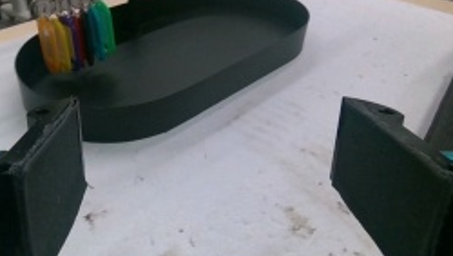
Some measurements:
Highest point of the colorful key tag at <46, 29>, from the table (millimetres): 59
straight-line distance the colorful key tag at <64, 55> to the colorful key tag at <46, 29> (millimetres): 23
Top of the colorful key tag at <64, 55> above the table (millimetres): 55
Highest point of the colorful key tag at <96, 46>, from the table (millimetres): 62
